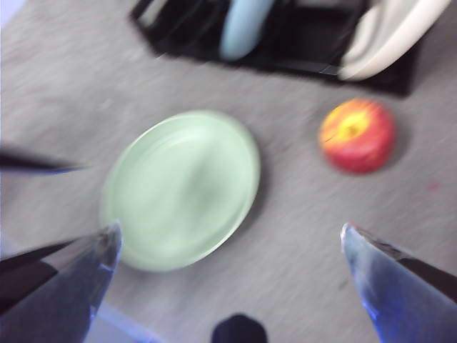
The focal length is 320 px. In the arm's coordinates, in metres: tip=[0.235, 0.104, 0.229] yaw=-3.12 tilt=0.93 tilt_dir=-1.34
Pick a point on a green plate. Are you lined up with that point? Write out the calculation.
Green plate: pixel (181, 188)
Where the gripper would land if it went straight down: (291, 307)
Offset right in the picture ~ -0.130 m
Offset up in the picture ~ 0.146 m
Picture right, in the arm's axes = (cos(yaw), sin(yaw)) = (cos(-3.12), sin(-3.12)) = (-1.000, -0.022)
Picture up, in the arm's axes = (-sin(yaw), cos(yaw)) = (0.022, -1.000)
Move = offset right * picture right + offset up * picture up = -0.130 * (-1.000, -0.022) + 0.146 * (0.022, -1.000) = (0.133, -0.143) m
New position = tip + move = (0.235, 0.104) + (0.133, -0.143) = (0.368, -0.039) m
Length of the move = sqrt(0.133**2 + (-0.143)**2) = 0.195 m
Lined up (within 0.02 m)? 0.195 >= 0.02, so no
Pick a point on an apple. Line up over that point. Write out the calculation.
Apple: pixel (357, 136)
Where the gripper would land if it went straight down: (291, 307)
Offset right in the picture ~ 0.082 m
Offset up in the picture ~ 0.141 m
Picture right, in the arm's axes = (cos(yaw), sin(yaw)) = (cos(-3.12), sin(-3.12)) = (-1.000, -0.022)
Picture up, in the arm's axes = (-sin(yaw), cos(yaw)) = (0.022, -1.000)
Move = offset right * picture right + offset up * picture up = 0.082 * (-1.000, -0.022) + 0.141 * (0.022, -1.000) = (-0.079, -0.143) m
New position = tip + move = (0.235, 0.104) + (-0.079, -0.143) = (0.156, -0.039) m
Length of the move = sqrt((-0.079)**2 + (-0.143)**2) = 0.163 m
Lined up before the move (within 0.02 m)? 0.163 >= 0.02, so no
